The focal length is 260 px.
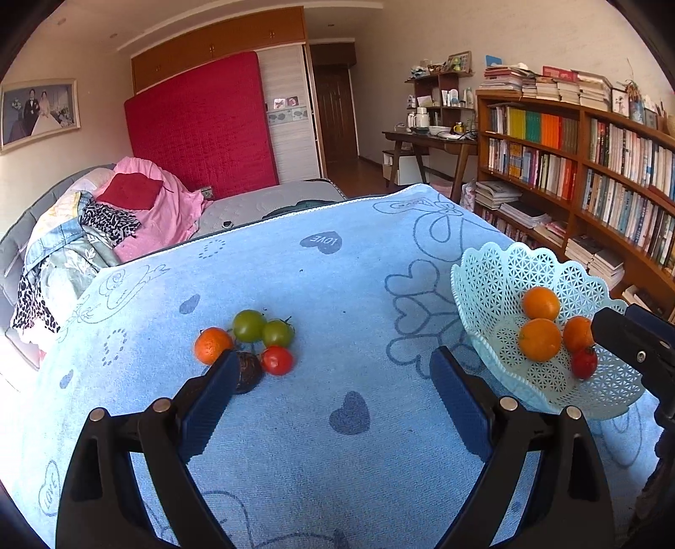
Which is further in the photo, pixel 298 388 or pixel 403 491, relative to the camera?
pixel 298 388

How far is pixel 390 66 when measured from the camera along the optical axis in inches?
104.09

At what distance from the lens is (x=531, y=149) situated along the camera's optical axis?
1.044 metres

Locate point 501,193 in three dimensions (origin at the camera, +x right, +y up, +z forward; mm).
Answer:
(1090, 555, 1377)

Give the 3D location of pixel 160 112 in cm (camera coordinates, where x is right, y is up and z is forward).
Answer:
(-211.2, 200.7, 211.7)

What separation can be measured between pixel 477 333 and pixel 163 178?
7.191 ft

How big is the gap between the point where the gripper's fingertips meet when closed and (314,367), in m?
0.101

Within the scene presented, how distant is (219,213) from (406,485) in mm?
1961

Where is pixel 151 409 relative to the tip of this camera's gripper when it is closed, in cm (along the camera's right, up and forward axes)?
(-6.0, -0.8, -6.9)

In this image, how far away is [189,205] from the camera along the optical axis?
1740 mm

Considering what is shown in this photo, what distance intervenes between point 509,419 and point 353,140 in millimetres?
5855

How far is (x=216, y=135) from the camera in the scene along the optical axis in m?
2.431

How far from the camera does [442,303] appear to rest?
0.854 ft

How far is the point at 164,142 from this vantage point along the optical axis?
2.313 meters

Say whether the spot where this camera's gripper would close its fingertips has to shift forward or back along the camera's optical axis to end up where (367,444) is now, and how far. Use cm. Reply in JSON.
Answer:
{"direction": "forward", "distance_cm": 2.7}

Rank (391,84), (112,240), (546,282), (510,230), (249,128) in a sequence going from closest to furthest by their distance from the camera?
(546,282) < (112,240) < (510,230) < (249,128) < (391,84)

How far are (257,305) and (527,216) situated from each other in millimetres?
1602

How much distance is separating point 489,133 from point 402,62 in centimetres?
202.6

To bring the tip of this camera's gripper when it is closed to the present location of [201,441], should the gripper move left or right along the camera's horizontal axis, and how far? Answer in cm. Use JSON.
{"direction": "left", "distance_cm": 4.5}

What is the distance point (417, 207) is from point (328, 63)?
499.7cm

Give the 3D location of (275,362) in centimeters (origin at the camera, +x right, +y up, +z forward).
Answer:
(-4.9, -7.0, 20.5)

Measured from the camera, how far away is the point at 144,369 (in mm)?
219

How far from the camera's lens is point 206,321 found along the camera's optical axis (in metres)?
0.280

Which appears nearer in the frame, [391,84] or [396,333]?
[396,333]

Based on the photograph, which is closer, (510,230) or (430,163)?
(510,230)

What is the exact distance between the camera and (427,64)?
173.4cm

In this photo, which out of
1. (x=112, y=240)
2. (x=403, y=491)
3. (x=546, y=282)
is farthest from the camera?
(x=112, y=240)
